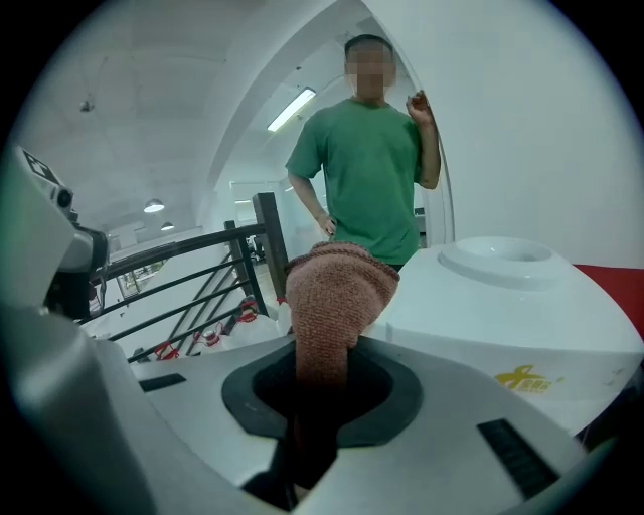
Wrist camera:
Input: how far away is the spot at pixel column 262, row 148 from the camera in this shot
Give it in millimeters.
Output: Around 3184 mm.
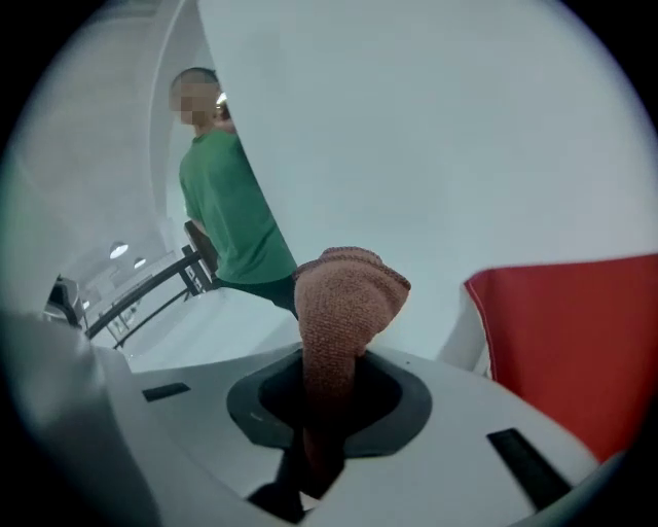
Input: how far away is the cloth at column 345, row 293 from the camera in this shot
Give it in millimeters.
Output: Around 85 mm.
